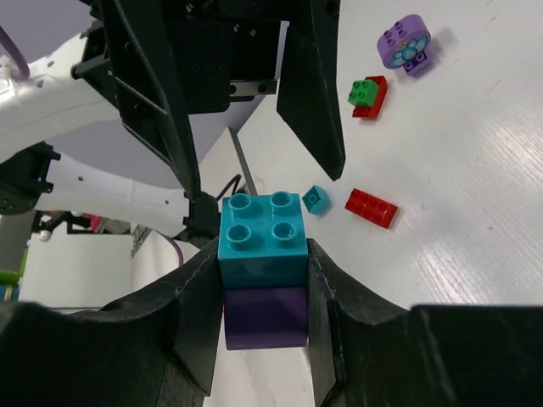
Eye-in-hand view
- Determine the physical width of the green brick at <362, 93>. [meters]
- 0.034 m
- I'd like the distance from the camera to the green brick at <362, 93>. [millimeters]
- Somewhere near 455 mm.
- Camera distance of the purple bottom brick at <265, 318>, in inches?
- That's 4.7 in.
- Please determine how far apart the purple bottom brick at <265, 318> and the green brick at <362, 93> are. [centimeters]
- Straight line: 40.5 cm.
